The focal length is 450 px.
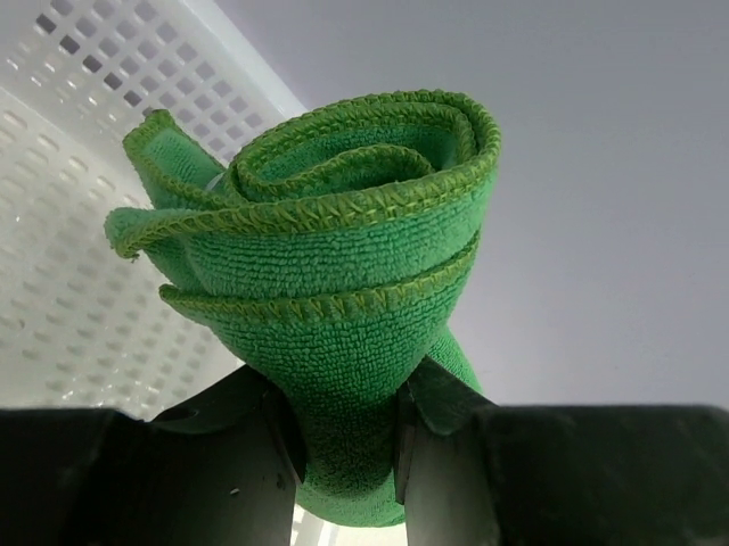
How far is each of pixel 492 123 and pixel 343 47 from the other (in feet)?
0.484

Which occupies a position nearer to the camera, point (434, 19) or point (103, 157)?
point (434, 19)

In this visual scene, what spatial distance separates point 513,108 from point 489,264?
0.403 ft

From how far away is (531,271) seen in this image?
297 mm

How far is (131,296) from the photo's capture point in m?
0.251

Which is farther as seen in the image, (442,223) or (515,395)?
(515,395)

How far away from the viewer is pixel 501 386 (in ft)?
1.523

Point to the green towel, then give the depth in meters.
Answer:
(342, 262), 0.071 meters

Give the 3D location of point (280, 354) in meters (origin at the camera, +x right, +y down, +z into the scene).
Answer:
(-0.016, 0.014, 0.081)

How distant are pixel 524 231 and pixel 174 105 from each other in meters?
0.204

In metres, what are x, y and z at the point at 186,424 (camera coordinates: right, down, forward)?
(-0.027, 0.021, 0.065)

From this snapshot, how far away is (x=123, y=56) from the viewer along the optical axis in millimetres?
200

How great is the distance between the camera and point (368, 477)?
106 millimetres

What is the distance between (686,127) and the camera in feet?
0.613

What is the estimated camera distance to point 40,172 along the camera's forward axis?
221 mm

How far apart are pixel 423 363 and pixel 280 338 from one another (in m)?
0.037

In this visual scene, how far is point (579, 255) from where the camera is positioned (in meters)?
0.270

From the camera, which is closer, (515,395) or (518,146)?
(518,146)
